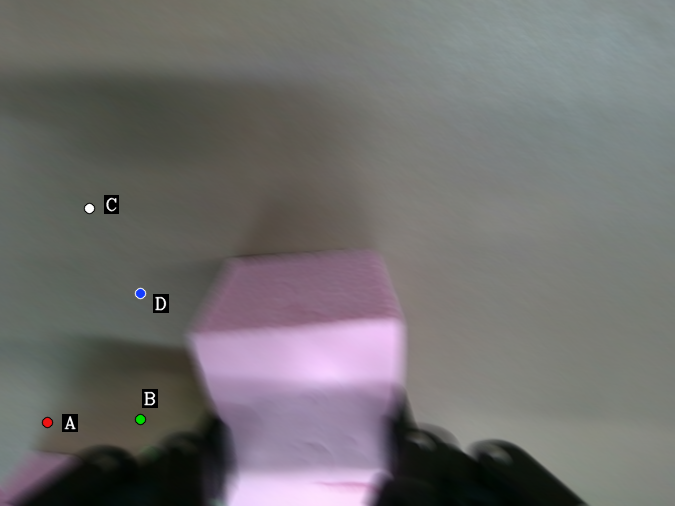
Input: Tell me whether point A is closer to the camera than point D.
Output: no
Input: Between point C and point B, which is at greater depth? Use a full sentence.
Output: In terms of distance to the camera, between point C and point B the larger belongs to point B.
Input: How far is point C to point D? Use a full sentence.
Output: Taking depth into account, point C and point D are 40 mm apart.
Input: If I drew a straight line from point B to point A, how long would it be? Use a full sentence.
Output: distance from point B to point A is roughly 47 mm
